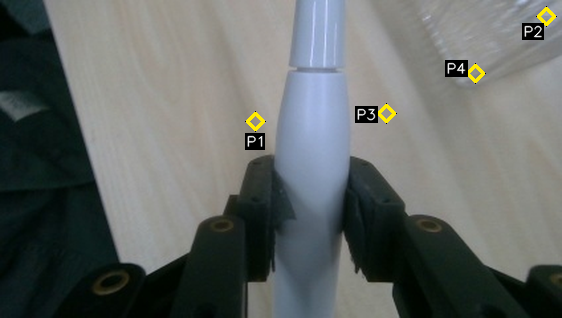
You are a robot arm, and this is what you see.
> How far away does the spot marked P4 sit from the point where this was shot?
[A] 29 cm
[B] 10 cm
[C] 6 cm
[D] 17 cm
[D]
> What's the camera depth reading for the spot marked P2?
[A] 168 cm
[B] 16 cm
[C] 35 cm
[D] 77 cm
[B]
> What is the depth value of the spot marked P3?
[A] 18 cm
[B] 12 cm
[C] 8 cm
[A]
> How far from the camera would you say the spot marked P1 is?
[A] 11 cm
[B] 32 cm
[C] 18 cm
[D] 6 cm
[C]
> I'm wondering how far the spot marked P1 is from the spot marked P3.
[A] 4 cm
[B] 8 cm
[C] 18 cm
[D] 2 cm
[B]
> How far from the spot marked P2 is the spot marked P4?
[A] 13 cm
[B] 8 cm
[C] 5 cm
[C]
